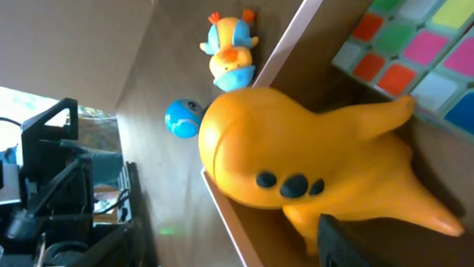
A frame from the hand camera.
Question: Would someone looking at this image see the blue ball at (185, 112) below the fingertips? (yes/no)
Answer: No.

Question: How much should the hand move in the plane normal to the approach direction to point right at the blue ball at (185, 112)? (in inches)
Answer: The sideways and vertical offset from the gripper's axis to the blue ball at (185, 112) is 2.2 in to the left and 2.2 in down.

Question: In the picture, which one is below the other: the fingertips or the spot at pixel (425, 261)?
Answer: In the picture, the spot at pixel (425, 261) is below the fingertips.

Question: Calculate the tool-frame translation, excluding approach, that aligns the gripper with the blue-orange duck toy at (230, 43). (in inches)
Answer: Move 0.3 in to the right and 1.6 in up.

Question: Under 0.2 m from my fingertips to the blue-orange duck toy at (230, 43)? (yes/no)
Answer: No

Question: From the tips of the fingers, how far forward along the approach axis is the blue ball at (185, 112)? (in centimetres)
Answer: Approximately 28.4 cm.

